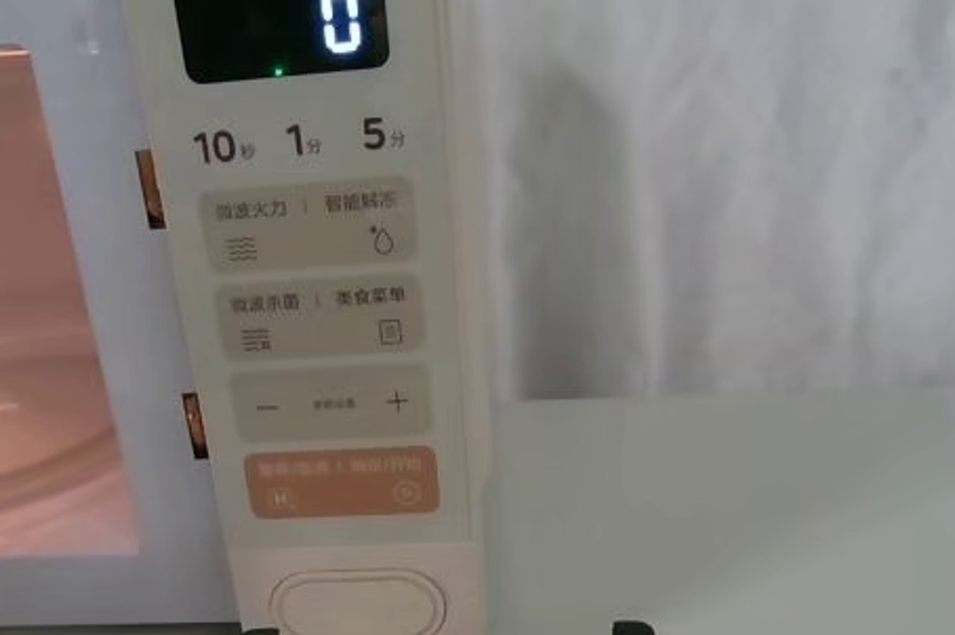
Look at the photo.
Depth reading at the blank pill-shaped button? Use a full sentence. The range from the camera to the blank pill-shaped button is 271 mm.
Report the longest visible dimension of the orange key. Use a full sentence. The estimated length of the orange key is 59 mm.
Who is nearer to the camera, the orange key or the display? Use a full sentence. Between the orange key and the display, the lens is nearest to the display.
